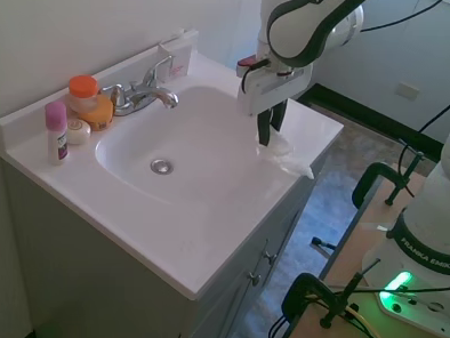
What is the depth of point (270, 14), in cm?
78.4
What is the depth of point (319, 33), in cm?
65.5
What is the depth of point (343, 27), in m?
0.702
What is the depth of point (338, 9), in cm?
62.6
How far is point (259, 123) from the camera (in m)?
0.923
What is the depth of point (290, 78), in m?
0.889
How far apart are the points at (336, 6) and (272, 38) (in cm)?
10.8
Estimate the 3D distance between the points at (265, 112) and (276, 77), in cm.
7.6
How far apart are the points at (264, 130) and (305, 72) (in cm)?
14.4
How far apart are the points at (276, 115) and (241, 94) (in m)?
0.137
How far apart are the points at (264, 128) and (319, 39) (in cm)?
28.3
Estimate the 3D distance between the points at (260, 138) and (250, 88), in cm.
16.1
